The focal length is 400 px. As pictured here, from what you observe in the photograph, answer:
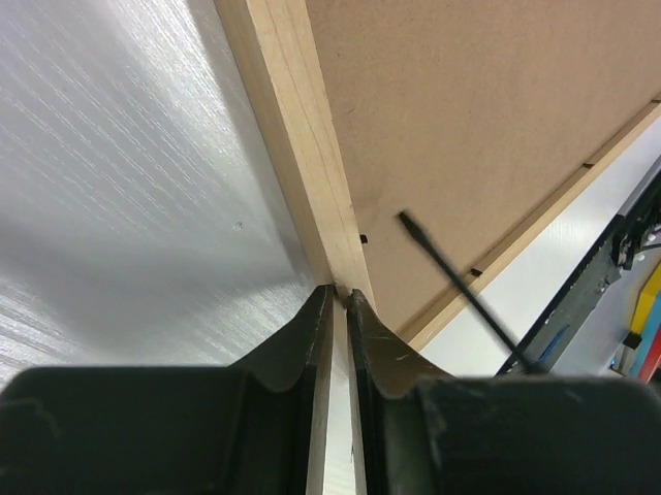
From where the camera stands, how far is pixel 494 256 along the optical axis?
239mm

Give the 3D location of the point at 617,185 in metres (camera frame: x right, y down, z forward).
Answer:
(0.260, -0.058, 0.369)

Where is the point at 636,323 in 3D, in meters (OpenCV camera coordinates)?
(0.577, 0.144, 0.765)

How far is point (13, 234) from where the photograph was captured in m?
0.086

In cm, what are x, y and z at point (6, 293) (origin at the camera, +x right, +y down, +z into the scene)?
(-7.4, 1.0, 8.9)

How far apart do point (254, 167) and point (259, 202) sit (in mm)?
11

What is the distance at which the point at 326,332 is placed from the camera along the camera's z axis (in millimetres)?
123

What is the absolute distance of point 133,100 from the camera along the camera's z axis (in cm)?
9.0

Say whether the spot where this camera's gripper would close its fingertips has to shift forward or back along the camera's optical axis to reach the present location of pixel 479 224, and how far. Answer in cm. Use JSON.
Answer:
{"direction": "forward", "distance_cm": 6.6}

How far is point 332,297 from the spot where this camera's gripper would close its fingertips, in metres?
0.009

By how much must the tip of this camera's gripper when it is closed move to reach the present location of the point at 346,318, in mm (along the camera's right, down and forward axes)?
(3, 8, 9)

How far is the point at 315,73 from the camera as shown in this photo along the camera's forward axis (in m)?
0.103

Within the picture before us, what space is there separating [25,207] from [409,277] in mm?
149

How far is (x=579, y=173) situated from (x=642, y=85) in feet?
0.308

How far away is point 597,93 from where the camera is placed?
24.8 cm

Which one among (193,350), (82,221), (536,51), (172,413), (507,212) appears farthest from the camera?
(507,212)

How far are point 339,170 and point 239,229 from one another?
3.5cm

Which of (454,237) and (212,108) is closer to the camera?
(212,108)

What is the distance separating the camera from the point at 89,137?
0.087 metres

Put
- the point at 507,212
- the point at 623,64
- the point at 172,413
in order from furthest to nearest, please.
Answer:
1. the point at 623,64
2. the point at 507,212
3. the point at 172,413

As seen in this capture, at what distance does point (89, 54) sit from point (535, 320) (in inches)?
15.55

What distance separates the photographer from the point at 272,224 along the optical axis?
12.8cm

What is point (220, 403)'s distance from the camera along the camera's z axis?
1.36 inches

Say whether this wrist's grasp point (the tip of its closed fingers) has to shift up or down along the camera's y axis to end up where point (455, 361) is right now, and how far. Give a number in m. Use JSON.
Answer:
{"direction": "down", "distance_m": 0.062}

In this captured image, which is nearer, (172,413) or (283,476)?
(172,413)

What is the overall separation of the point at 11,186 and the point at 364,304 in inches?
3.59

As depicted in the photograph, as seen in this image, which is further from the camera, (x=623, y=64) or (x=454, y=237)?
(x=623, y=64)
